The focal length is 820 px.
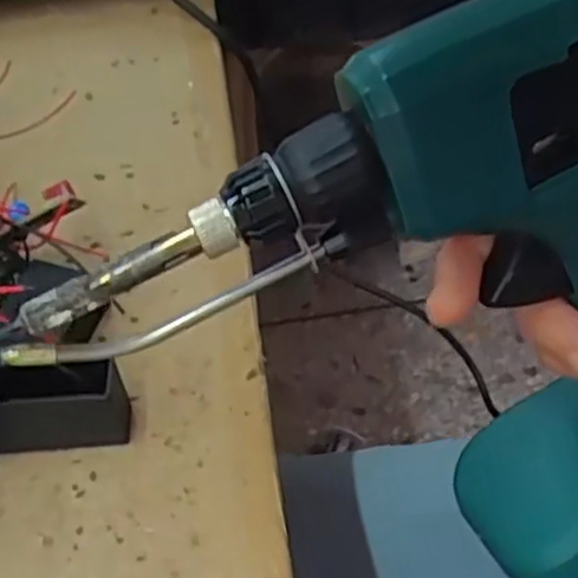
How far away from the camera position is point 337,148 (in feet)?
0.619

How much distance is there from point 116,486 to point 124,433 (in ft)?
0.061

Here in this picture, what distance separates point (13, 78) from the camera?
41.0cm

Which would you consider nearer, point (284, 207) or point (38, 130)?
point (284, 207)

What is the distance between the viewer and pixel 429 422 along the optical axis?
120.5 centimetres

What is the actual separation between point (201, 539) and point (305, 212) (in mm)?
119

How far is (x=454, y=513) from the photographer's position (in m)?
0.403

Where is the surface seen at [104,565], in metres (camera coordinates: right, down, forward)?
(-0.058, 0.087, 0.254)

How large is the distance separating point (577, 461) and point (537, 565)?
3.8cm

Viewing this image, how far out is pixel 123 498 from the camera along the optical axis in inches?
10.53

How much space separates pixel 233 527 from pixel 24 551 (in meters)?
0.067

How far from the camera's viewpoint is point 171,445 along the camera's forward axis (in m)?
0.278

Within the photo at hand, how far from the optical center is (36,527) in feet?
0.864

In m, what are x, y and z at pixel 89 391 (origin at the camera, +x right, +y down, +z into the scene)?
(-0.067, 0.035, 0.277)

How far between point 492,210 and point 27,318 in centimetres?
11.5

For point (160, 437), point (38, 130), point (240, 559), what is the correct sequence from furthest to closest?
point (38, 130), point (160, 437), point (240, 559)

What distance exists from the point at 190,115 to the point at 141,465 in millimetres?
180

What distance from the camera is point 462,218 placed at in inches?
8.13

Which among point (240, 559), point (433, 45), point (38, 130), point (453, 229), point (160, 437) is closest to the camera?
point (433, 45)

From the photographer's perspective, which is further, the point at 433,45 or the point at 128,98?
the point at 128,98

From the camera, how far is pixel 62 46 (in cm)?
42.5

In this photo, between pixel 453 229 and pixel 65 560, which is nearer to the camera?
pixel 453 229

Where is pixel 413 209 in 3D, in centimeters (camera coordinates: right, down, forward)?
(3.0, -1.9, 20.2)
